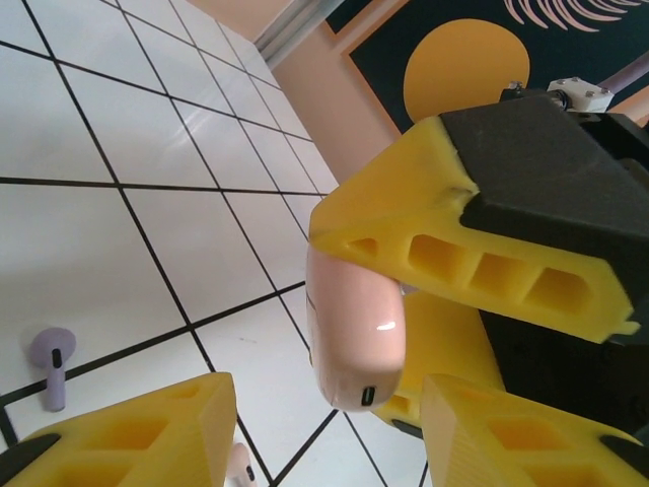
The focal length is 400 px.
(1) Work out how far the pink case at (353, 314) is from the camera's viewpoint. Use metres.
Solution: 0.087
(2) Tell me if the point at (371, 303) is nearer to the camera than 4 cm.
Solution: no
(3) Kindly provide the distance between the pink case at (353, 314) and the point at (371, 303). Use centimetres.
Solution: 0.5
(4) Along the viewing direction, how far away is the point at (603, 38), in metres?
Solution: 0.522
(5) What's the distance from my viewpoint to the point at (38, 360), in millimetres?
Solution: 160
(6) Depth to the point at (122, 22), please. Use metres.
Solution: 0.356
